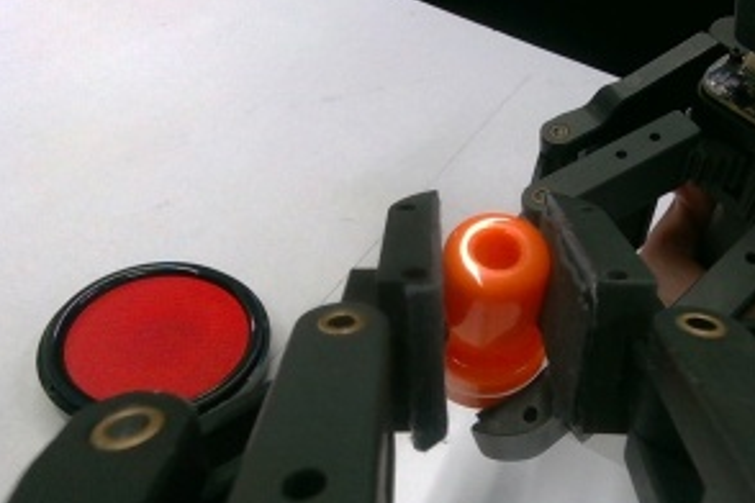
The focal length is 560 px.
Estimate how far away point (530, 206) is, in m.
0.137
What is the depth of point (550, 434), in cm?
11.8
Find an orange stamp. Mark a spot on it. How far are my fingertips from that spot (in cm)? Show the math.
Where the fingertips would meet: at (476, 271), depth ≈ 10.8 cm
Orange stamp: at (494, 306), depth ≈ 9.8 cm
Forward = object depth - fingertip depth = 9.8 - 10.8 = -1.0 cm
Right of the fingertips ≈ 0.3 cm
Down from the fingertips ≈ 0.7 cm
Distance = sqrt(forward^2 + right^2 + down^2) = sqrt((-1.0)^2 + 0.3^2 + 0.7^2) = 1.3 cm
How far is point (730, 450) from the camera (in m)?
0.056
